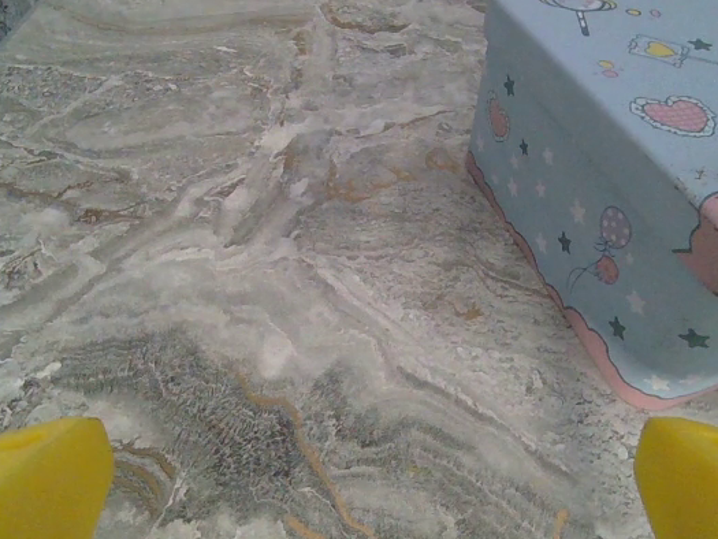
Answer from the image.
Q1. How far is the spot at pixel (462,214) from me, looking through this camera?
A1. 21.0 cm.

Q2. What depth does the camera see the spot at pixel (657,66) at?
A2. 13.9 cm.

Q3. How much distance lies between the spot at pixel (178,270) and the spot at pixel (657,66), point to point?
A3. 16.6 cm.

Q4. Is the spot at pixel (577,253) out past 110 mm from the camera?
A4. Yep.

